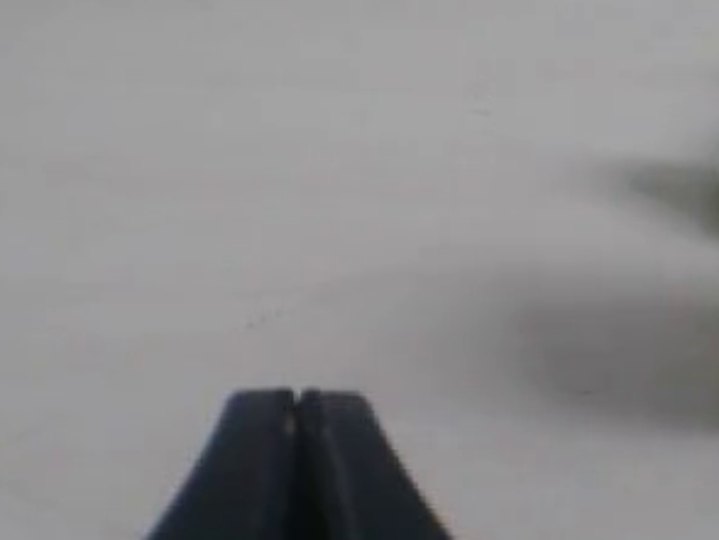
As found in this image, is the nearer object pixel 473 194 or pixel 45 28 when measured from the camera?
pixel 473 194

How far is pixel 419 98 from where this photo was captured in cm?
49.2

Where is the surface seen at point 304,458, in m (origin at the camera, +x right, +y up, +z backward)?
(-0.005, -0.015, -0.101)

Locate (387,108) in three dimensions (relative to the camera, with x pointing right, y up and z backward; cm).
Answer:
(1.1, 6.5, -48.4)

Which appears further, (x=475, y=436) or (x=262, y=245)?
(x=262, y=245)

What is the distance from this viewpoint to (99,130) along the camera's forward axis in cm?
46.1

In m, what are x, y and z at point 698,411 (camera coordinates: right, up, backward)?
(0.100, -0.041, -0.369)

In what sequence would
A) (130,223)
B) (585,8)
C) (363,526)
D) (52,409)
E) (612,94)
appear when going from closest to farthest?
1. (363,526)
2. (52,409)
3. (130,223)
4. (612,94)
5. (585,8)

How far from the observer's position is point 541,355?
38.2cm

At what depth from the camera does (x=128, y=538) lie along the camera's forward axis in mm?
323

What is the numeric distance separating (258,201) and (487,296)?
0.091 meters

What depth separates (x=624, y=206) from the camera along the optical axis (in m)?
0.444

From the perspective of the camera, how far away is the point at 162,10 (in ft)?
1.761

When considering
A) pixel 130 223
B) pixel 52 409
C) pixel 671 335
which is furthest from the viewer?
pixel 130 223

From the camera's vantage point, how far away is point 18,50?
1.650 feet

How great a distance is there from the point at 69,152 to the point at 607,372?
21.2cm

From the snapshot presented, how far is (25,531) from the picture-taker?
32.2 cm

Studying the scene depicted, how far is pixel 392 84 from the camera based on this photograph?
499 mm

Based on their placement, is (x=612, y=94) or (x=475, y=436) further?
(x=612, y=94)

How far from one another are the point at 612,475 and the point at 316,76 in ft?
0.732

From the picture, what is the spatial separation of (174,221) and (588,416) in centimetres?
15.6

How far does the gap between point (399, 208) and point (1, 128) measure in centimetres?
15.9
